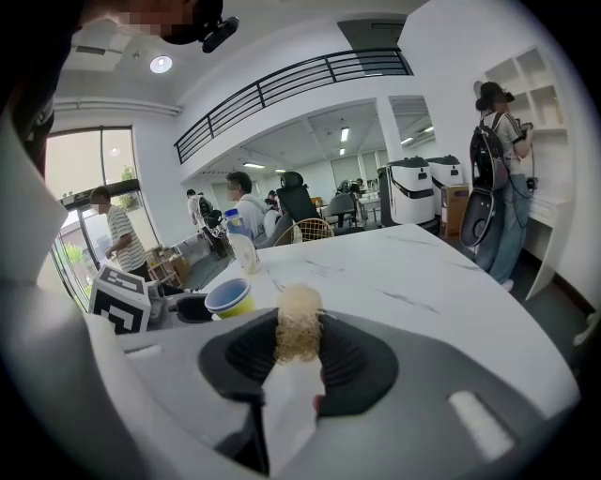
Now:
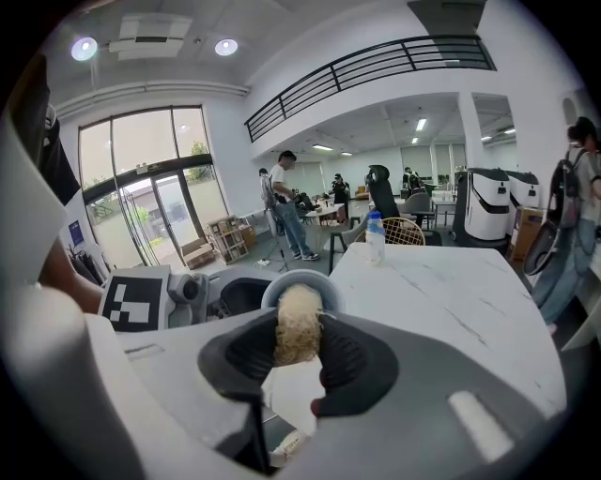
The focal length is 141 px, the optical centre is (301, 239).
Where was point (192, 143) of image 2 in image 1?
[122, 168]
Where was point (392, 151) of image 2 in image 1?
[323, 165]
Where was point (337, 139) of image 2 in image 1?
[268, 156]
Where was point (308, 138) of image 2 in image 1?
[239, 157]
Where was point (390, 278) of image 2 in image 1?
[257, 286]
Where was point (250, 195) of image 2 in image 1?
[180, 221]
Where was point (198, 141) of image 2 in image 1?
[129, 165]
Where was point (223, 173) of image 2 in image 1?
[150, 200]
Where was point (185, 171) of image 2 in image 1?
[113, 199]
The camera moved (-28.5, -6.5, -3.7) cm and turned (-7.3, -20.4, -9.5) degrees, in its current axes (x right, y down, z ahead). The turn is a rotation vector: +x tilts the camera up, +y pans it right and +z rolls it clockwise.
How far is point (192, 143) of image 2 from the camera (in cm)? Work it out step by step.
In image 1: (122, 168)
Lens distortion: too large to triangulate
Depth ≈ 290.7 cm
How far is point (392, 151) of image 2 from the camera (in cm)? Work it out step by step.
In image 1: (323, 165)
Lens distortion: too large to triangulate
Depth ≈ 478.7 cm
